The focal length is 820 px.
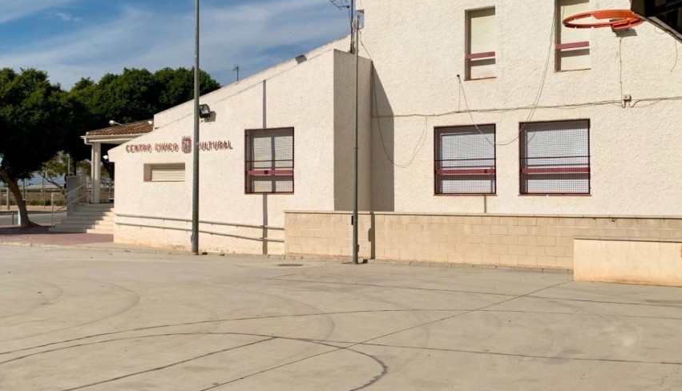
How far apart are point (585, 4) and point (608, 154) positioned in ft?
13.2

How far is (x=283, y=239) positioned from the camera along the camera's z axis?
2433cm

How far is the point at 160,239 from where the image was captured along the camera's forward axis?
2791 cm

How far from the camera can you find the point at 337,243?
2204cm

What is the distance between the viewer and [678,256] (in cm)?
1580

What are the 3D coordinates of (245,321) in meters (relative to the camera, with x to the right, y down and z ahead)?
(-1.29, 1.70, 11.07)

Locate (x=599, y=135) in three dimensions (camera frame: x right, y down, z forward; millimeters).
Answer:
(6627, -1540, 21366)

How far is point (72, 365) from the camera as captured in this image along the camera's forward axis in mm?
8208

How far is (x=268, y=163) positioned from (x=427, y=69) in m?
5.60

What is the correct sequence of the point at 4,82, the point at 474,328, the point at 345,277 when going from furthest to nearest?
the point at 4,82
the point at 345,277
the point at 474,328

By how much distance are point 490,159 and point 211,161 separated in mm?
8973

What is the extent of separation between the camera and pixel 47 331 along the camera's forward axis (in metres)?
10.3

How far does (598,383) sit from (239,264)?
13954mm

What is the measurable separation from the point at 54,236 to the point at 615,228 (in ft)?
76.6

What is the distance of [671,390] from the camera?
7.38 meters

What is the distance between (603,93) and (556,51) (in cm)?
173

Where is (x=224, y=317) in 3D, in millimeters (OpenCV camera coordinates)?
(-1623, 1703, 11406)

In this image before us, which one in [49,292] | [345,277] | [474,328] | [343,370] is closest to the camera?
[343,370]

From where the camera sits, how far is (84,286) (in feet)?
49.8

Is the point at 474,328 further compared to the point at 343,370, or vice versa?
the point at 474,328

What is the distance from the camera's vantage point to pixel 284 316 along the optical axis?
1163 cm

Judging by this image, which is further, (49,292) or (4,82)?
(4,82)

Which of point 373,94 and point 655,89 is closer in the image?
point 655,89
